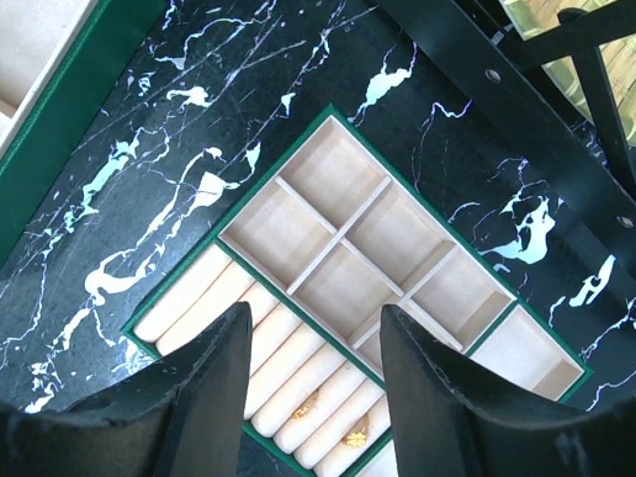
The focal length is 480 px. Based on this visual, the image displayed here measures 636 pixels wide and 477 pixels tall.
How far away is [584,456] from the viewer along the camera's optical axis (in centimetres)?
4.1

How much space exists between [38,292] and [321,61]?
19.4 centimetres

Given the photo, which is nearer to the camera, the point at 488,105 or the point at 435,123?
the point at 488,105

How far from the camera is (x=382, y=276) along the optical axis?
10.17 inches

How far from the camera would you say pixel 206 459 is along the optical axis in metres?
0.088

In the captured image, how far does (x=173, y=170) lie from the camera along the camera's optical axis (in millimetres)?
255

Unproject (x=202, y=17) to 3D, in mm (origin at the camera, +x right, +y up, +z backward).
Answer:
(-59, 112, -247)

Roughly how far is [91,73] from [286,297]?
13.8 centimetres

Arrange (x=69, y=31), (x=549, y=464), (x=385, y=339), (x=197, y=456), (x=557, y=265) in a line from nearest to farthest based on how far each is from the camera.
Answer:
1. (x=549, y=464)
2. (x=197, y=456)
3. (x=385, y=339)
4. (x=69, y=31)
5. (x=557, y=265)

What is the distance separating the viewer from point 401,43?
26.1 cm

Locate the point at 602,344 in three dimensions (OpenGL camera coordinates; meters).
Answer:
(0.181, -0.067, -0.302)

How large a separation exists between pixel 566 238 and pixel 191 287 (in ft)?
0.721

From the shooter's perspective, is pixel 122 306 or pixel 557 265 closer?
pixel 122 306

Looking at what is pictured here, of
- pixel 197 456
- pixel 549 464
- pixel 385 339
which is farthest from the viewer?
pixel 385 339

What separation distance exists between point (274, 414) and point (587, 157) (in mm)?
198

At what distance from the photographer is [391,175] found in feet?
0.812

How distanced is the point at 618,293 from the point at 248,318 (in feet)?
0.863

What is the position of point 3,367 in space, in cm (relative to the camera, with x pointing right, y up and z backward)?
(-17.0, -7.0, -25.7)

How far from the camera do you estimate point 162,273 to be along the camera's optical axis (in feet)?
0.857

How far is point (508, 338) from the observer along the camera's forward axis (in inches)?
11.31

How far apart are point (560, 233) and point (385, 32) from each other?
0.511 feet

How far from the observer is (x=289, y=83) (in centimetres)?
25.7

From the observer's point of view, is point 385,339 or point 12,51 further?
point 12,51
